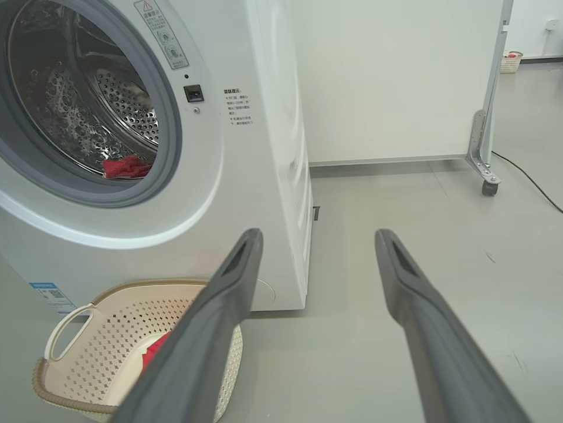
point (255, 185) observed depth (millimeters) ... 418
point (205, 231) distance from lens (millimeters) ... 477
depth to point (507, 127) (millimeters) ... 1241
